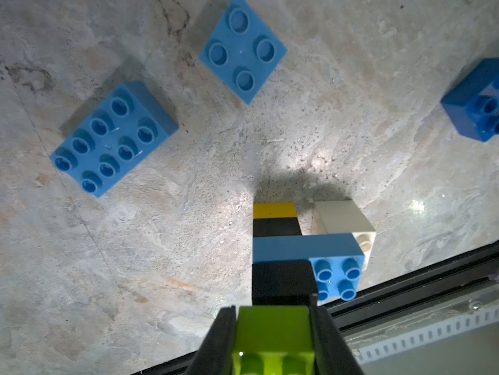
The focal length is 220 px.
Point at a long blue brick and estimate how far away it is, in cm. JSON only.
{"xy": [129, 124], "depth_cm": 11.7}
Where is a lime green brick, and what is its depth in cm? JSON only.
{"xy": [274, 345], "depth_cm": 7.0}
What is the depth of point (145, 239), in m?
0.174
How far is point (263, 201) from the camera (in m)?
0.165
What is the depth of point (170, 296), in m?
0.206
